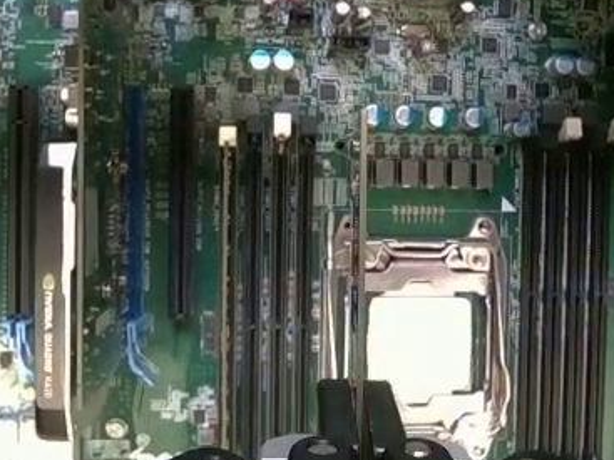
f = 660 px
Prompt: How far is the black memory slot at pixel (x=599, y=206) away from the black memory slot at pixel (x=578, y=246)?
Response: Roughly 1.9 cm in a straight line.

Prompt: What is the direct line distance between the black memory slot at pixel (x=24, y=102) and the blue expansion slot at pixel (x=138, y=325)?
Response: That's roughly 9.5 cm.

